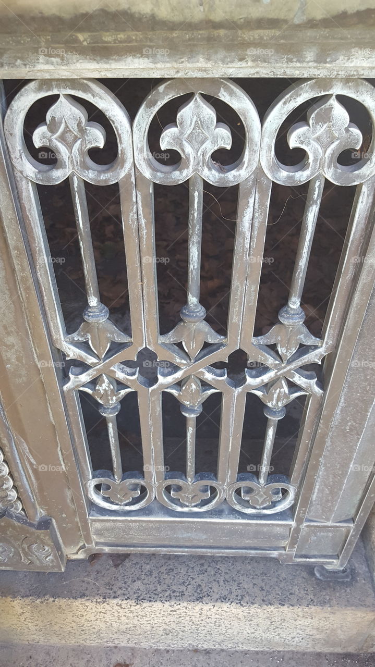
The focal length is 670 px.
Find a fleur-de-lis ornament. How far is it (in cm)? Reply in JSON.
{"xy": [325, 134], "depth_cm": 96.3}
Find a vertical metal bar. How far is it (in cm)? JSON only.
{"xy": [255, 255], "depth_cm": 109.7}
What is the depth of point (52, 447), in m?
1.364
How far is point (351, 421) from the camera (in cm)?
130.8
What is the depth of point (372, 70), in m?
0.917
